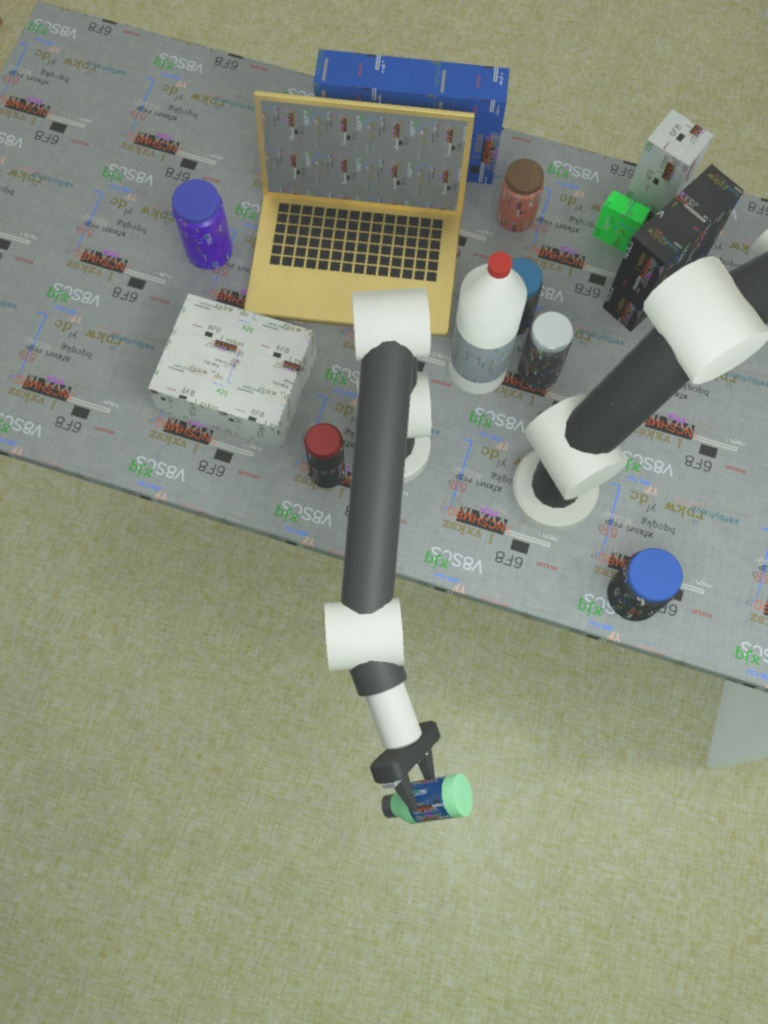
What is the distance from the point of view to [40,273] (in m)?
1.68

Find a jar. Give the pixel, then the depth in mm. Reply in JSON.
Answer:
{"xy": [520, 195], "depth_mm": 1609}

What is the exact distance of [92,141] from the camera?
1749 mm

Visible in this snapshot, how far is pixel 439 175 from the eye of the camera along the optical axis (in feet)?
5.35

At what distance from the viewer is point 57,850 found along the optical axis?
2157 millimetres

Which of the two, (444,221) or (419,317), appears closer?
(419,317)

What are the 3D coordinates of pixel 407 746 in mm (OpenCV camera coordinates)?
(29, 292, 1326)

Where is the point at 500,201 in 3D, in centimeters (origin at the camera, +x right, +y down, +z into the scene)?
(18.2, -48.4, 166.1)

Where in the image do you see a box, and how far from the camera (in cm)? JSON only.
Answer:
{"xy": [620, 220], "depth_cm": 163.0}

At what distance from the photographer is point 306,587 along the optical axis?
232.3 cm

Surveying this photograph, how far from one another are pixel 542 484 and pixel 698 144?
0.55 m

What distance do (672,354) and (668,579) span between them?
0.35m

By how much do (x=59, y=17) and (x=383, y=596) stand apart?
1.21 m

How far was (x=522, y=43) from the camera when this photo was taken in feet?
9.04

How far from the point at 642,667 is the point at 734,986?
2.107 feet

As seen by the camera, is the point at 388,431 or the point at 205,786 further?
the point at 205,786

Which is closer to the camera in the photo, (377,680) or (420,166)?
(377,680)

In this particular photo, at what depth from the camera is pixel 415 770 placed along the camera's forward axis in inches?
86.99

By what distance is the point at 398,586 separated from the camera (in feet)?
7.63
